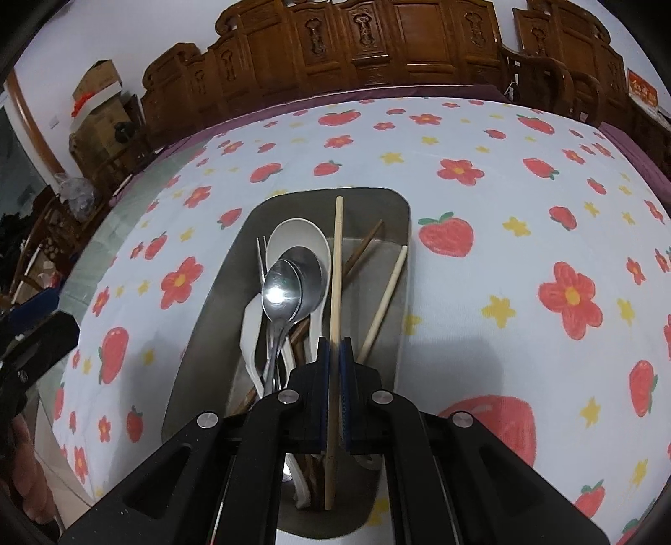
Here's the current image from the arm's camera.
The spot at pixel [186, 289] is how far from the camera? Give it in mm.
Roughly 246 mm
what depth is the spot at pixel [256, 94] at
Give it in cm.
Roughly 101.2 cm
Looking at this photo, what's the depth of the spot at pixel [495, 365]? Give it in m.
Roughly 0.138 m
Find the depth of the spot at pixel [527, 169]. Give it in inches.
Roughly 9.1 in
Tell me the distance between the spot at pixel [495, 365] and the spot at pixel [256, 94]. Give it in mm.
Roughly 1422 mm
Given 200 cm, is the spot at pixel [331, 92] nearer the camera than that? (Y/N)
Y
